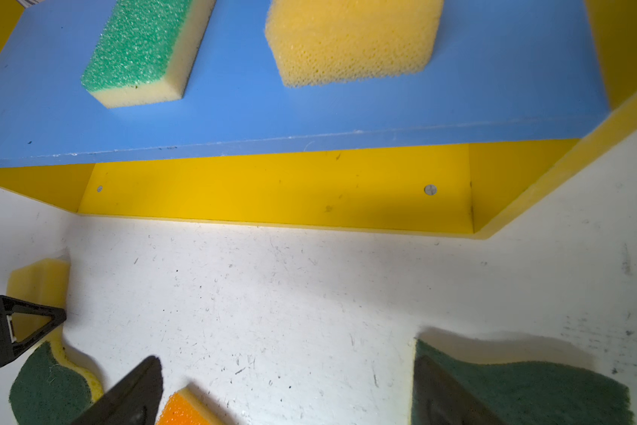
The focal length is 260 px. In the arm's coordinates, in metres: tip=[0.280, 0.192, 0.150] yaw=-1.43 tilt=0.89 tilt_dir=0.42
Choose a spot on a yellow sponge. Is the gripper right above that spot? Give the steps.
Yellow sponge: at (333, 40)
Where the gripper would land: (337, 345)
Error right in the image ≈ 0.030 m
Error up in the image ≈ 0.117 m
Image right, in the arm's axes = (cos(yaw), sin(yaw)) = (cos(-1.43), sin(-1.43)) = (0.140, -0.990)
Image up, in the arm's axes = (-sin(yaw), cos(yaw)) = (0.990, 0.140)
Move = error right × image right + error up × image up = 0.030 × (0.140, -0.990) + 0.117 × (0.990, 0.140) = (0.120, -0.013) m
Target = tip + move = (0.280, 0.192) + (0.120, -0.013) = (0.400, 0.179) m
Length of the move = √(0.120² + (-0.013)²) = 0.121 m
Lined up (within 0.02 m)? 0.121 ≥ 0.02, so no
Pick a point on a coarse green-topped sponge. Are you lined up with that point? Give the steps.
Coarse green-topped sponge: at (144, 54)
Where the gripper would land: (337, 345)
Error right in the image ≈ -0.079 m
Error up in the image ≈ 0.154 m
Image right, in the arm's axes = (cos(yaw), sin(yaw)) = (cos(-1.43), sin(-1.43)) = (0.140, -0.990)
Image up, in the arm's axes = (-sin(yaw), cos(yaw)) = (0.990, 0.140)
Move = error right × image right + error up × image up = -0.079 × (0.140, -0.990) + 0.154 × (0.990, 0.140) = (0.141, 0.100) m
Target = tip + move = (0.280, 0.192) + (0.141, 0.100) = (0.421, 0.292) m
Length of the move = √(0.141² + 0.100²) = 0.173 m
Lined up (within 0.02 m)? 0.173 ≥ 0.02, so no
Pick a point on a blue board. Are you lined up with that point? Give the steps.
Blue board: at (509, 82)
Where the gripper would land: (337, 345)
Error right in the image ≈ 0.092 m
Error up in the image ≈ 0.094 m
Image right, in the arm's axes = (cos(yaw), sin(yaw)) = (cos(-1.43), sin(-1.43)) = (0.140, -0.990)
Image up, in the arm's axes = (-sin(yaw), cos(yaw)) = (0.990, 0.140)
Move = error right × image right + error up × image up = 0.092 × (0.140, -0.990) + 0.094 × (0.990, 0.140) = (0.106, -0.078) m
Target = tip + move = (0.280, 0.192) + (0.106, -0.078) = (0.386, 0.114) m
Length of the move = √(0.106² + (-0.078)²) = 0.132 m
Lined up (within 0.02 m)? 0.132 ≥ 0.02, so no
